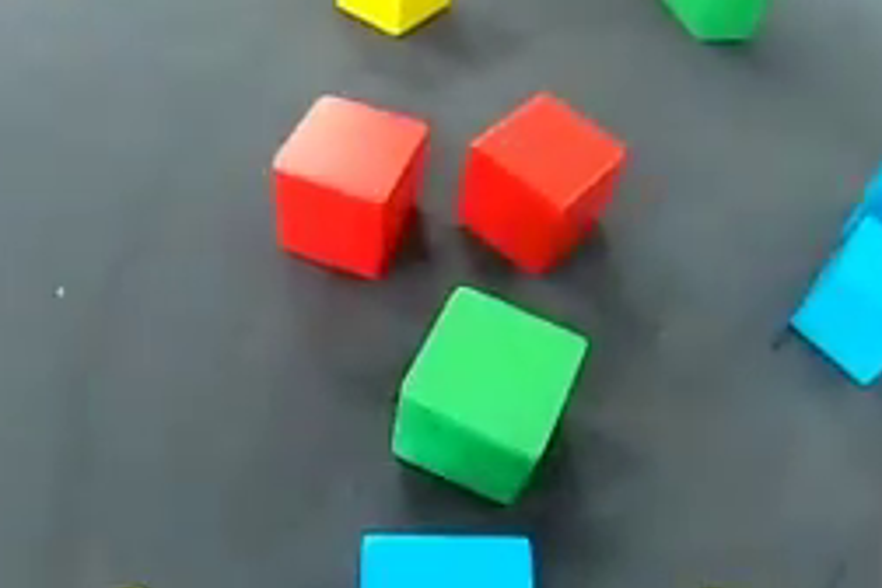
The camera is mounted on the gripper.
Sweeping across the image from its right edge, which of the green cube @ (495, 369) or the red cube @ (348, 169) would the gripper draw level with first? The green cube.
If motion from the red cube @ (348, 169)'s position to the green cube @ (495, 369)'s position continued one more equal step, would it end up to the right or left of the green cube @ (495, 369)? Right.
If a banner gradually covered the image from the bottom up, which of the red cube @ (348, 169) or the green cube @ (495, 369) would be hidden first? The green cube.
